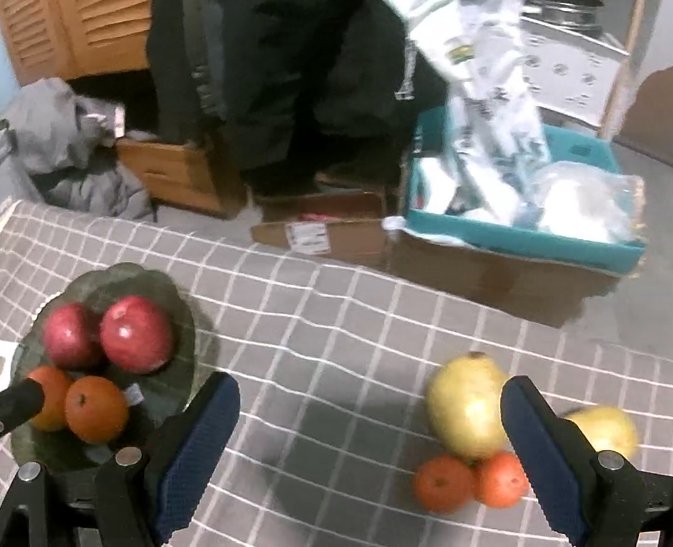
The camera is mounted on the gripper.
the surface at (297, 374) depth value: 302 mm
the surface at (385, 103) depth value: 527 mm
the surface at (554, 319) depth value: 568 mm
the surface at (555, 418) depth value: 80 mm
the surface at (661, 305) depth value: 743 mm
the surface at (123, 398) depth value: 290 mm
